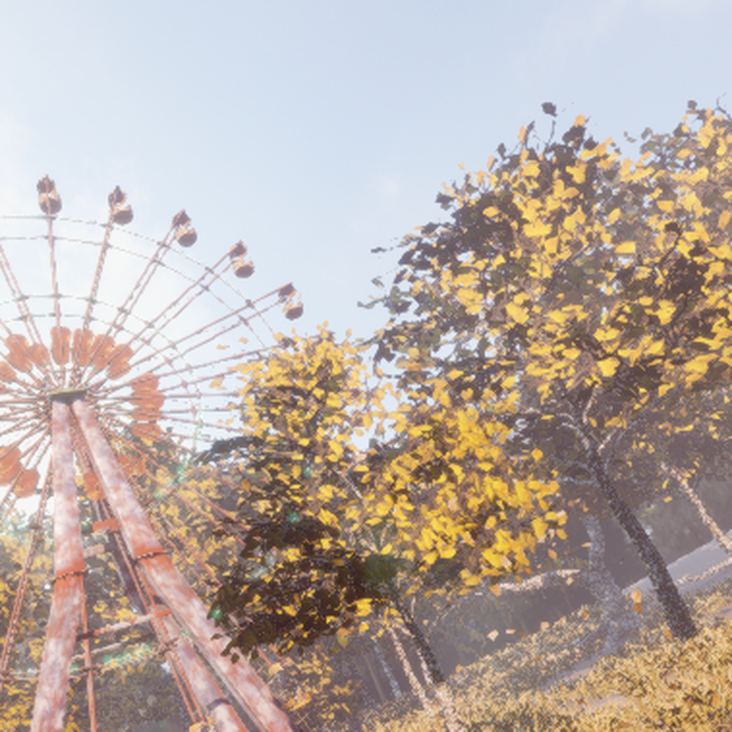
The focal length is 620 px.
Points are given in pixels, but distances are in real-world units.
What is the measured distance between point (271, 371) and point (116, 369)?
21.4 meters

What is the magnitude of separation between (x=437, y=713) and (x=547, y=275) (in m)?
39.4

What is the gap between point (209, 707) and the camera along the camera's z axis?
1319 inches

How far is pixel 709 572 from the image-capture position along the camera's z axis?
3085 inches

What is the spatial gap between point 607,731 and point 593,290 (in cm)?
4019

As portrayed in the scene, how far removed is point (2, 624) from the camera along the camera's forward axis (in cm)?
3617

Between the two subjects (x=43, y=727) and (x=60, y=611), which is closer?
(x=43, y=727)

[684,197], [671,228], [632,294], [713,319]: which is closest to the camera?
[671,228]

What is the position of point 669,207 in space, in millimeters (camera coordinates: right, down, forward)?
(13029, -6752, 30985)

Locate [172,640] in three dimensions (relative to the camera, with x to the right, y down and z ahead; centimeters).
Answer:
(-1063, 1503, 3113)

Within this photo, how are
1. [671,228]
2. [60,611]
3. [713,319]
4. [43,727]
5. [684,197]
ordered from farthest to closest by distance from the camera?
[684,197], [713,319], [671,228], [60,611], [43,727]

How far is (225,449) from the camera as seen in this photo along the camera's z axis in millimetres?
24724

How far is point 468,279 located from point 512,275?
5.93 metres

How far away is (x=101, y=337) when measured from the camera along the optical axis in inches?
1616

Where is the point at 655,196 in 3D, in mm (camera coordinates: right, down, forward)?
(23026, -13470, 57327)

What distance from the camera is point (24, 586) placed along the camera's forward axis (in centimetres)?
3118

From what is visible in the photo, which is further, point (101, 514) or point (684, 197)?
point (684, 197)

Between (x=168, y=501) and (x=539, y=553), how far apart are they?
43694 millimetres

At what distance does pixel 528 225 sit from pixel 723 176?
93.8ft

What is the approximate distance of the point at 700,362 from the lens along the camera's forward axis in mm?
34276

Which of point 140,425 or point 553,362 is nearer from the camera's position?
point 553,362

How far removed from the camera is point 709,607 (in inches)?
2191

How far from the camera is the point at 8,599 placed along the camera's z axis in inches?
1502
